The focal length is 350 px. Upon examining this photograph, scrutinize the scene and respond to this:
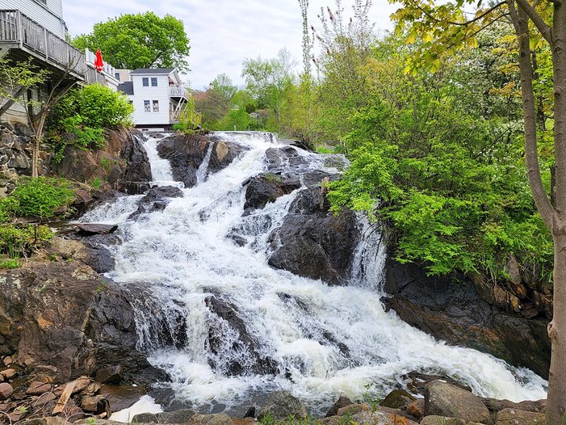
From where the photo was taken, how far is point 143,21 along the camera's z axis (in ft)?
133

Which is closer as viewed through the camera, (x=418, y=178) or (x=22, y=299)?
(x=22, y=299)

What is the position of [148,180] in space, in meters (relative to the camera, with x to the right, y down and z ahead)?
(-6.20, -1.47, 16.13)

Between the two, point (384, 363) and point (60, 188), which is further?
point (60, 188)

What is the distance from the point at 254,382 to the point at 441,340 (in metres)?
4.44

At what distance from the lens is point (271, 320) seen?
7891 millimetres

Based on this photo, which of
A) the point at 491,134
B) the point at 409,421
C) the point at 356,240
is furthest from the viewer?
the point at 356,240

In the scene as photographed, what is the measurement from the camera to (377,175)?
7.90m

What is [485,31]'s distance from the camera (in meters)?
8.78

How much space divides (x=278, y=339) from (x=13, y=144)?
11413mm

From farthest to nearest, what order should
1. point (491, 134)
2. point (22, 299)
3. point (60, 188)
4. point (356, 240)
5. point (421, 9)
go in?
point (60, 188), point (356, 240), point (491, 134), point (22, 299), point (421, 9)

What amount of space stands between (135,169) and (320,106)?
425 inches

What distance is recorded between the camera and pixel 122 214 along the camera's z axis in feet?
41.2

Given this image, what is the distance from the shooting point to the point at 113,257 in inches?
369

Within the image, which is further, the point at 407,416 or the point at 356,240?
the point at 356,240

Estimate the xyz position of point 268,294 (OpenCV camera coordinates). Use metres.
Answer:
(-0.36, 2.03, 8.67)

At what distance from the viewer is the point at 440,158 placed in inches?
314

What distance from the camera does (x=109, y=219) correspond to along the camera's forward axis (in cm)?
1230

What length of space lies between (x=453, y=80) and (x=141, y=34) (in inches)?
1656

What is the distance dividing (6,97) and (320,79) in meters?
13.8

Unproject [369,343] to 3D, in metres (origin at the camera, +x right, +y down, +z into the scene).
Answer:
(1.94, 2.94, 7.83)

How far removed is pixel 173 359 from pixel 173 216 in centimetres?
615

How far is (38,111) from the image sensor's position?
44.0 ft
